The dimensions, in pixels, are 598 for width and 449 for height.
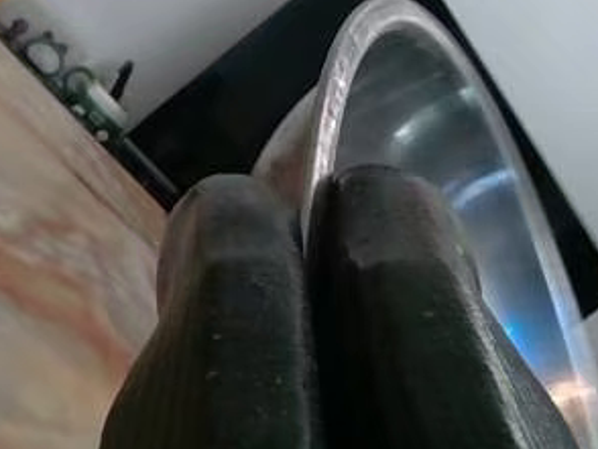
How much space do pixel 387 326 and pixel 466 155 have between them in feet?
0.502

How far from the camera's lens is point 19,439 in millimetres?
380

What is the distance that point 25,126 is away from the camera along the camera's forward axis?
75.3 cm

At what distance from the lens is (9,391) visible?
400 millimetres

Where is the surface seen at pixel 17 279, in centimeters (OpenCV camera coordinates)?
(-17.3, 3.4, 50.0)

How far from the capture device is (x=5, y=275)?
19.26 inches

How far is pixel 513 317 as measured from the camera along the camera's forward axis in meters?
0.231

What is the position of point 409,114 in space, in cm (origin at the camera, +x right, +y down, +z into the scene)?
(2.6, -2.6, 19.8)

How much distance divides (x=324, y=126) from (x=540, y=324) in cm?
14.6

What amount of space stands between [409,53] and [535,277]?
85mm

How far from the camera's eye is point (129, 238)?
81.4 centimetres

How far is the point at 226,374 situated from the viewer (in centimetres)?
6.1

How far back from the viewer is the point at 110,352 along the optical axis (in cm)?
56.2

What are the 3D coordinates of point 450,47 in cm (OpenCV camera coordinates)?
(3.5, -4.1, 19.0)

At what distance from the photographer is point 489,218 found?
0.733 feet
